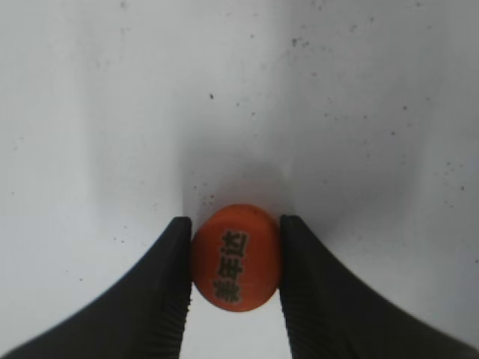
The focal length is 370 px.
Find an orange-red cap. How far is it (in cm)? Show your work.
Position in the image: (236, 256)
Edge pixels: (235, 204), (235, 312)
Size in pixels = 312 - 204 = 108 px
Actual size: about 3.2 cm
Depth = focal length * actual size / size in pixels = 370 * 3.2 / 108 = 11.0 cm
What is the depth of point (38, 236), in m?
0.148
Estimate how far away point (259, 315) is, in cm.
13.6
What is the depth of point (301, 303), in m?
0.087
